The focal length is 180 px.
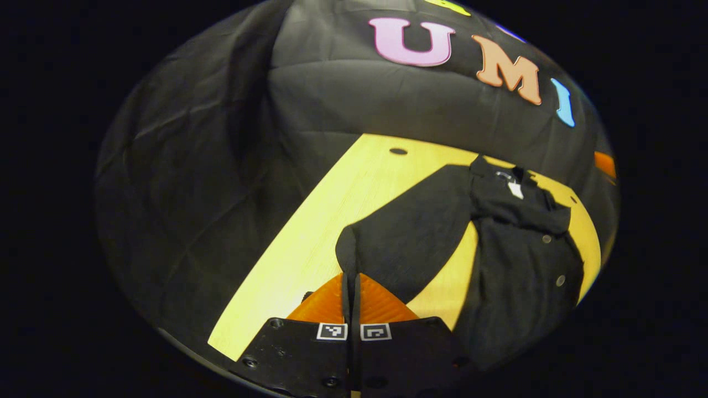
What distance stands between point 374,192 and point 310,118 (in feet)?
1.658

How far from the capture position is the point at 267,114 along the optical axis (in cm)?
56.8

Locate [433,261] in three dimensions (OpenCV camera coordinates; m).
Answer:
(0.098, 0.084, 0.187)

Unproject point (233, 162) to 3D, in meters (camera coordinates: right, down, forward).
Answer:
(-0.376, -0.138, 0.443)

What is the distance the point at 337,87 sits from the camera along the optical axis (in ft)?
1.651

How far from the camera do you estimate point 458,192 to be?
29.2 centimetres

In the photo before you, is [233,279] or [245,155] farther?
[245,155]

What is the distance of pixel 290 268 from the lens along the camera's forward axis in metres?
0.183

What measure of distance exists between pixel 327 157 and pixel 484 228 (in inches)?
25.17

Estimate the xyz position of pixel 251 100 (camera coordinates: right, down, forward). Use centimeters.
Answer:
(-35.6, -39.5, 43.6)

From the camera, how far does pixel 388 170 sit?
37.6 cm

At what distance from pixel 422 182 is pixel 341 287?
27.5 cm

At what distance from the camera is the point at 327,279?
17.4 centimetres

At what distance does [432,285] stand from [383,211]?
0.458ft

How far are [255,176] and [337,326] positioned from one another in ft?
2.047

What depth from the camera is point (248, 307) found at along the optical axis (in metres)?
0.133

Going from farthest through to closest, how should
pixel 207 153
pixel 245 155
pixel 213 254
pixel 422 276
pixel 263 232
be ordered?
pixel 263 232 > pixel 245 155 > pixel 213 254 > pixel 207 153 > pixel 422 276

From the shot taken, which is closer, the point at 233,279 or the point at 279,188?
the point at 233,279

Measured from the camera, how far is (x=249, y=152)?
511 millimetres

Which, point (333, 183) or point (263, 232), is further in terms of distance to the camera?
point (263, 232)

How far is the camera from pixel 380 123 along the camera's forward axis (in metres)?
0.570

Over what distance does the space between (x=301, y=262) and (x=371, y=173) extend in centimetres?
24.7

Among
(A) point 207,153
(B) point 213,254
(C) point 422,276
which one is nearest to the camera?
(C) point 422,276
